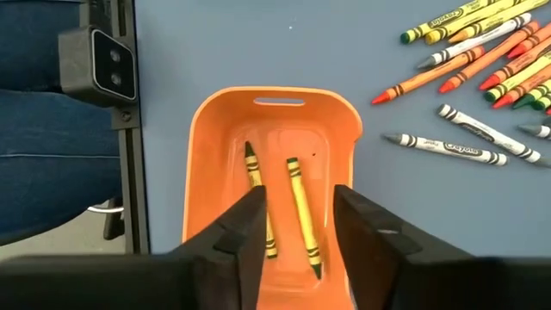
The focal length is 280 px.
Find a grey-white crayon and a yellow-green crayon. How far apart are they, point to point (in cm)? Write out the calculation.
Grey-white crayon: at (485, 156), depth ≈ 21.0 cm
Yellow-green crayon: at (305, 219), depth ≈ 21.3 cm
Difference in the image plane ≈ 14.3 cm
Depth difference = 21.3 - 21.0 = 0.3 cm
Straight-line distance = √(difference in the image plane² + depth difference²) = √(14.3² + 0.3²) = 14.3 cm
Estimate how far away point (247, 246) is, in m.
0.069
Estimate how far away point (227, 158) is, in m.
0.222
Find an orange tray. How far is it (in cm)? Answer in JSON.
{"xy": [308, 130], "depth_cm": 22.2}
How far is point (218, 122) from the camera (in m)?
0.195
